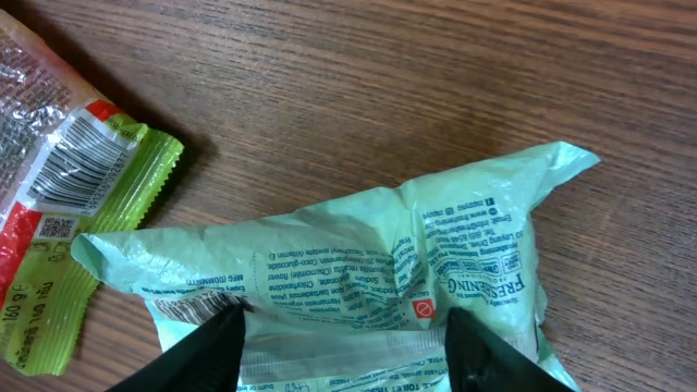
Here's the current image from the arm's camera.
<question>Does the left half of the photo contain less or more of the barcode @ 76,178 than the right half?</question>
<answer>more</answer>
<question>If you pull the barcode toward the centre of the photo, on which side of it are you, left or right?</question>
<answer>right</answer>
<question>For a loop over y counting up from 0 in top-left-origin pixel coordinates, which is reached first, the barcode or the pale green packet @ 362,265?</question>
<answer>the barcode</answer>
